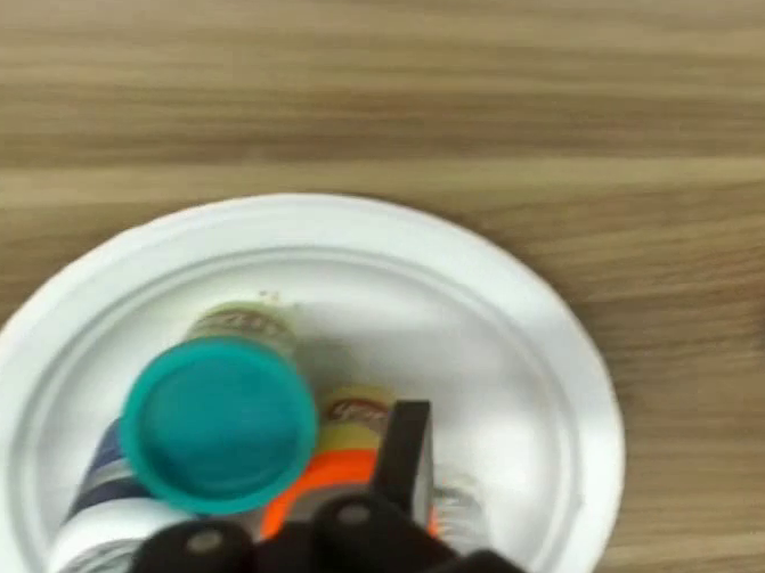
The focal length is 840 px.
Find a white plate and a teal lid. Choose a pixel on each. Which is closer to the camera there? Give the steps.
White plate: pixel (429, 314), depth: about 27.8 cm
Teal lid: pixel (220, 417), depth: about 22.5 cm
Comparison: 22.5 < 27.8
Answer: teal lid
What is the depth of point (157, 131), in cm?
24.2
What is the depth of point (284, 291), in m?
0.268
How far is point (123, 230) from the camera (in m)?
0.253
